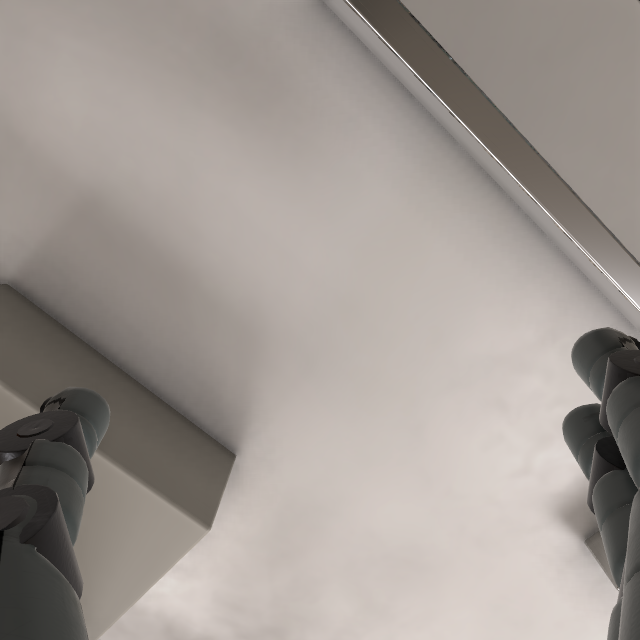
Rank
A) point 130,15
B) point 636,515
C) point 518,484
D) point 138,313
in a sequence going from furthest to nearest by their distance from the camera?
point 518,484 > point 138,313 > point 130,15 > point 636,515

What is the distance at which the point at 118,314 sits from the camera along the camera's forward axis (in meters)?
0.24

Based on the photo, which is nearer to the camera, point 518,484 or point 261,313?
point 261,313

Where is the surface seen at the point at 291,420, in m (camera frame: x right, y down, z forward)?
(-0.017, 0.059, 0.255)

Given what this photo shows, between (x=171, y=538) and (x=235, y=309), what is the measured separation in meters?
0.12

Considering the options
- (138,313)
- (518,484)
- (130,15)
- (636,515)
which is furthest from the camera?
(518,484)

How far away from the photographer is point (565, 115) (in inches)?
10.79

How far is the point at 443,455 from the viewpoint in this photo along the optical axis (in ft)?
0.85

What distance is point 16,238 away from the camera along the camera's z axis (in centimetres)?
22.7

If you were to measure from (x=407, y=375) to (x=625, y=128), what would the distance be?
212mm

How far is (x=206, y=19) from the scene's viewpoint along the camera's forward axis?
0.19 m

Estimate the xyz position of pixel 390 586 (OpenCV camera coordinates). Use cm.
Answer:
(4.7, 17.9, 29.1)

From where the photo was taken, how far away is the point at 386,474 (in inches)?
10.42

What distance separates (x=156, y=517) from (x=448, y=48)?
1.008 feet

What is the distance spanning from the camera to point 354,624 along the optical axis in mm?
303

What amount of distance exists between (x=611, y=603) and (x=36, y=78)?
454mm

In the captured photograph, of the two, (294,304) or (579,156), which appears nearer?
(294,304)

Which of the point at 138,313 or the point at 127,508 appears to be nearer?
the point at 127,508

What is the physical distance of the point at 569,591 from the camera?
11.36 inches

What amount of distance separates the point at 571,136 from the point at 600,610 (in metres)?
0.31

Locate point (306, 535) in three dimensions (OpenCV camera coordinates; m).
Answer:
(-0.009, 0.139, 0.280)

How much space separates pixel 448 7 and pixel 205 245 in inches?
7.98

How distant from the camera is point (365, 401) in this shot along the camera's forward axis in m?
0.25
